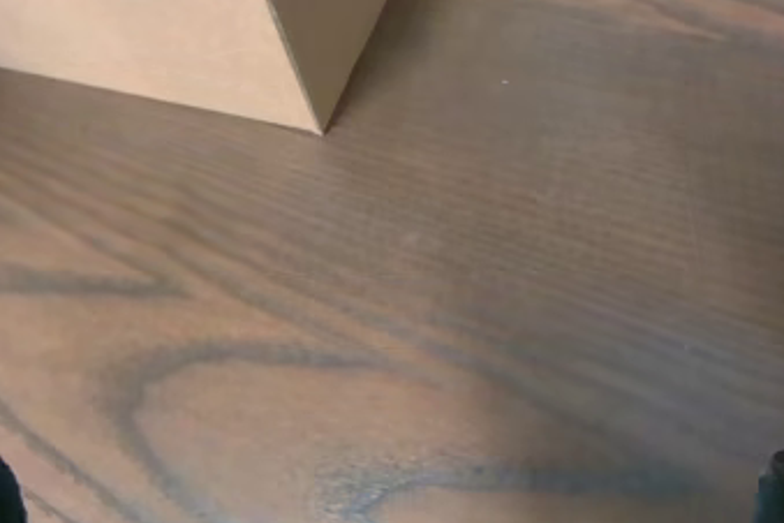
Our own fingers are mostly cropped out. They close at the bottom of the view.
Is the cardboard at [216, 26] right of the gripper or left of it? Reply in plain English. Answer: Confirmed: left.
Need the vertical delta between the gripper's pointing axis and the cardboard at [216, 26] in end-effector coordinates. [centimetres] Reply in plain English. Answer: Should be 2.8 centimetres up.
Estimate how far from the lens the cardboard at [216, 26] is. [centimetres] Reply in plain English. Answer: I'd estimate 27.6 centimetres.
